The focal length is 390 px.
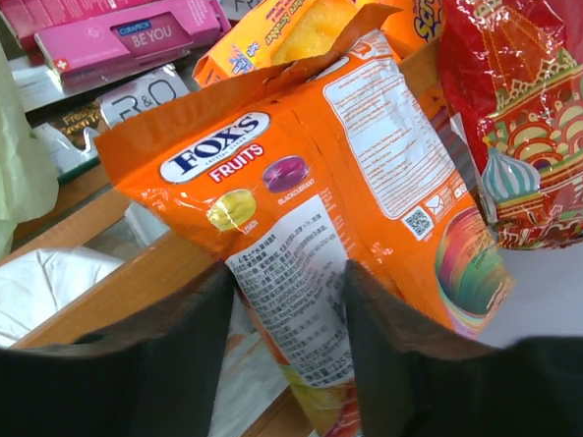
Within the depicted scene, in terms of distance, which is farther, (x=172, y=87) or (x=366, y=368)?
(x=172, y=87)

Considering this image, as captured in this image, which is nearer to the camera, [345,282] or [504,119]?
[345,282]

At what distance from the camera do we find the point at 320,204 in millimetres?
138

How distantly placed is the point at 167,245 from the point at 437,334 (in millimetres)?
104

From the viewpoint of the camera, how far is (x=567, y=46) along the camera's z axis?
0.531 feet

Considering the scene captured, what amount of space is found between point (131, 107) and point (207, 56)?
0.20 metres

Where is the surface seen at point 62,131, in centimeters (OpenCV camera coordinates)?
(-21.0, -8.0, 35.8)

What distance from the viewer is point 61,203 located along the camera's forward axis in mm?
362

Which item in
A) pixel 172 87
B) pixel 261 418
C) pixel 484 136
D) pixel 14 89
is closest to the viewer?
pixel 261 418

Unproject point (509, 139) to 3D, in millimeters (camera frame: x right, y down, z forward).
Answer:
(103, -37, 179)

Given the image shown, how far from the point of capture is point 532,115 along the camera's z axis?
0.17 metres

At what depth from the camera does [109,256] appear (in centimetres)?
17.1

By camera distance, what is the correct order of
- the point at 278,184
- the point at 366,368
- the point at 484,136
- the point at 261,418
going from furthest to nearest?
the point at 484,136
the point at 261,418
the point at 278,184
the point at 366,368

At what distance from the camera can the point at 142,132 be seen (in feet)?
0.42

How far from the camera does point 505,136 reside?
0.591 feet

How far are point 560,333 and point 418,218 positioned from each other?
29.8cm

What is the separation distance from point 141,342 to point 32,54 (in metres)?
0.39

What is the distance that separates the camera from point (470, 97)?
0.624 feet

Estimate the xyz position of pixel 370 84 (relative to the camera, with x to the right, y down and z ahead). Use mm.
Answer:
(31, -53, 154)

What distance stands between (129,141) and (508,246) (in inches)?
7.23

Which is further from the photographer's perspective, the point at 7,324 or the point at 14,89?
the point at 14,89

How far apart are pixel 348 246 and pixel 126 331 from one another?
83mm

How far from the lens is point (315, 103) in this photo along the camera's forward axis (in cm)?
14.4
